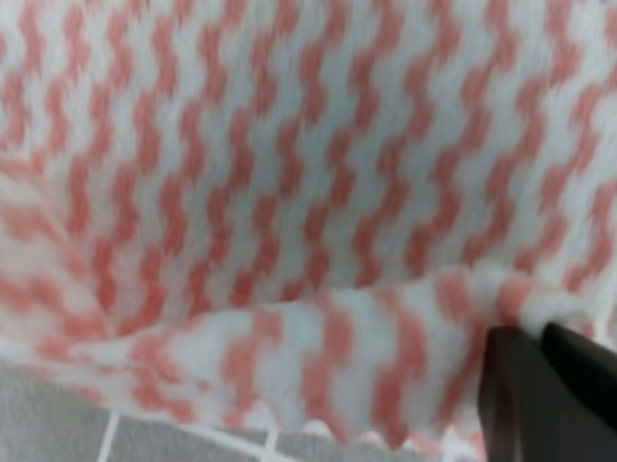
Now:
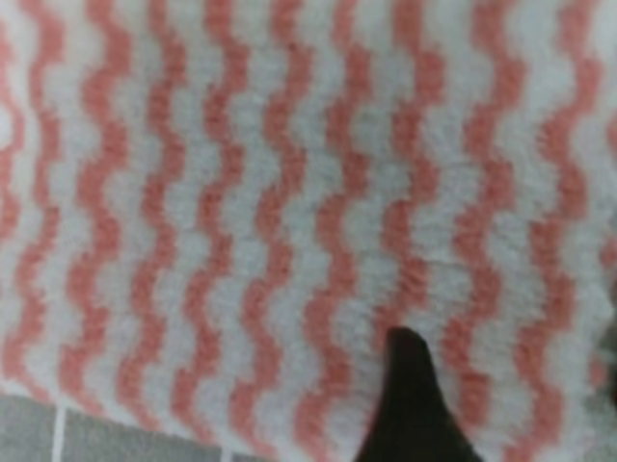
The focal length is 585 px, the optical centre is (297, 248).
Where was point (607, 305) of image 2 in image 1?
out of view
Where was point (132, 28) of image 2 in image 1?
out of view
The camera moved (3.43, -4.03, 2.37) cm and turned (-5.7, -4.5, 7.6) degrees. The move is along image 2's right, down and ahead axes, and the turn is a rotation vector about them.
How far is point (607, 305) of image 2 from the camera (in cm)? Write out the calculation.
Match in image 1: out of view, so can't triangulate
Estimated depth ≈ 12.6 cm
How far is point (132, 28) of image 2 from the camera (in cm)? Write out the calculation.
Match in image 1: out of view, so can't triangulate
Estimated depth ≈ 15.2 cm
